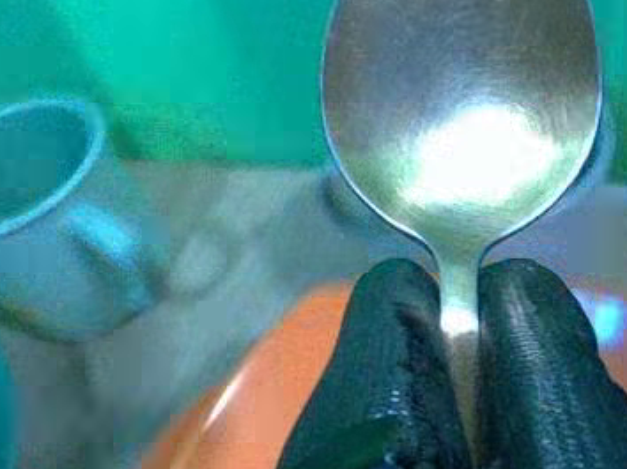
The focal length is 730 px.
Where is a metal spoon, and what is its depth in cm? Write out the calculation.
Position in the image: (461, 85)
Endpoints: (352, 191), (599, 63)
Size in pixels = √((599 − 352)² + (191 − 63)²) = 278 px
Real size ≈ 4.4 cm
Depth = focal length × real size / size in pixels = 730 × 4.4 / 278 = 11.6 cm
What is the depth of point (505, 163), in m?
0.11
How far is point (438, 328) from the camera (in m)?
0.09
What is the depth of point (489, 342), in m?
0.09
